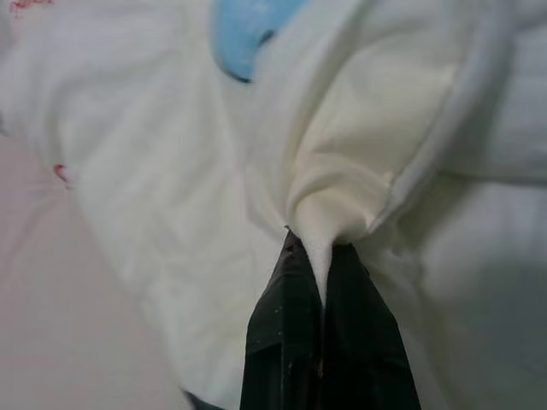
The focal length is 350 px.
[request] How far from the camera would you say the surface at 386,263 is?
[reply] Approximately 9.5 centimetres.
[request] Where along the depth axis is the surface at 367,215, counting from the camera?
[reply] Approximately 8.3 centimetres.
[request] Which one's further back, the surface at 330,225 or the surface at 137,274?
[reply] The surface at 137,274.
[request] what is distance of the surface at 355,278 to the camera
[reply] Approximately 7.1 centimetres.
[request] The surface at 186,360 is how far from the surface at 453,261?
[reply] Approximately 12.0 centimetres.
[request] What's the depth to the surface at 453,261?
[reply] Approximately 10.3 centimetres.
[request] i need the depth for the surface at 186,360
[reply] Approximately 15.7 centimetres.
